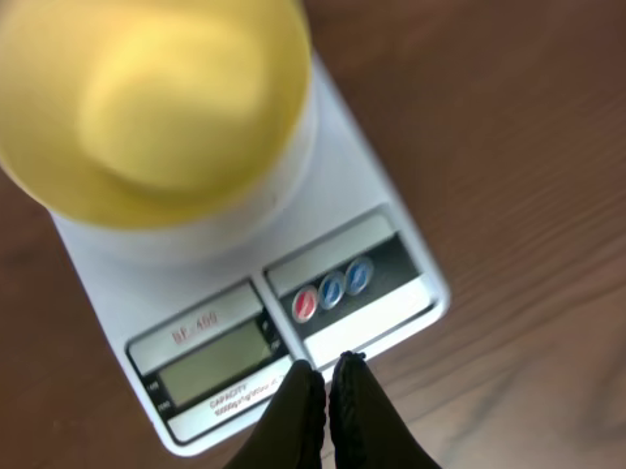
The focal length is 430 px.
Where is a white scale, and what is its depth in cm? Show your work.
Pixel: (326, 287)
Opposite edges: (109, 343), (390, 184)
Size in pixels = sqrt((390 - 109)**2 + (343 - 184)**2) = 323 px
Physical size ~ 15.3 cm
Distance from the camera = focal length * physical size / size in pixels = 430 * 15.3 / 323 = 20.4 cm
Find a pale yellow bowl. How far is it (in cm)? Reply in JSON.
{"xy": [140, 93], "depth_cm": 19.3}
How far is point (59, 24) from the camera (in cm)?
16.5
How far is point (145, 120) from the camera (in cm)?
19.3
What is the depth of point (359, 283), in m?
0.20
